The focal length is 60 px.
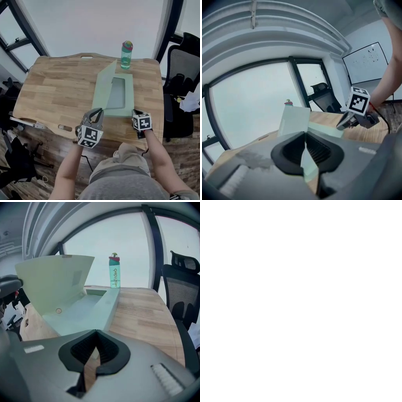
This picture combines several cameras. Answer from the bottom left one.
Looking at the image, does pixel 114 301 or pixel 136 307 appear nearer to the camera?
pixel 114 301

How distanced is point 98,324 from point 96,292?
261 mm

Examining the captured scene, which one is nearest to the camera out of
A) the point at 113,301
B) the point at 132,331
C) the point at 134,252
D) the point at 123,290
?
the point at 132,331

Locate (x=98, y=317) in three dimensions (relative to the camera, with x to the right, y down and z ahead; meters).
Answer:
(-0.003, 0.040, 0.149)

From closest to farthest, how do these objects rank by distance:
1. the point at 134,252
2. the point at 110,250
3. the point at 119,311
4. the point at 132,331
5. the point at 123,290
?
1. the point at 132,331
2. the point at 119,311
3. the point at 123,290
4. the point at 134,252
5. the point at 110,250

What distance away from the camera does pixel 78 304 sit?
297 mm

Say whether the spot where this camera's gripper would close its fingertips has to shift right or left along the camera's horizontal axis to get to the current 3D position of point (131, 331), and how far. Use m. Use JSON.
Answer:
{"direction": "right", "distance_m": 0.107}

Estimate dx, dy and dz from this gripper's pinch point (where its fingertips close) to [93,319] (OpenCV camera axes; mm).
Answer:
(-3, -8, 39)

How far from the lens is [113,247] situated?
0.607m

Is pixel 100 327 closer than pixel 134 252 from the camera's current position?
Yes

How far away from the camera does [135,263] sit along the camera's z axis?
594 mm

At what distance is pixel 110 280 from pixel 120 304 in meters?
0.217

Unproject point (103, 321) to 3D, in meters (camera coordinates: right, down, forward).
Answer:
(0.008, 0.047, 0.141)

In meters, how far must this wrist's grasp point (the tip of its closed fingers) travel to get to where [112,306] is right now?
0.096

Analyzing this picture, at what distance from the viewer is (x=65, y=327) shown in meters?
0.127

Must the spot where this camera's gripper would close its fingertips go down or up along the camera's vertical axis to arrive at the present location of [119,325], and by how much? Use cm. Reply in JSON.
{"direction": "down", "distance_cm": 2.7}

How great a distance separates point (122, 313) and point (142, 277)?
706 mm

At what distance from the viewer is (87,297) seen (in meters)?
0.365

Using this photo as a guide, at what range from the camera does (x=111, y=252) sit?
653 mm

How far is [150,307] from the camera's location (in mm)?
231

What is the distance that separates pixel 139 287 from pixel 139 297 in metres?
0.521

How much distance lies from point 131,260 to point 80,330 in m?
0.875

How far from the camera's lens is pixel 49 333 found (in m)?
0.164

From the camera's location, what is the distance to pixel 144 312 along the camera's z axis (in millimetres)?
213

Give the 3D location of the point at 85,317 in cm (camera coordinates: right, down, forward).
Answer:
(-3.7, 4.2, 14.8)

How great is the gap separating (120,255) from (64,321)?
0.894 meters

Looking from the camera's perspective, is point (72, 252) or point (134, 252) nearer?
point (134, 252)
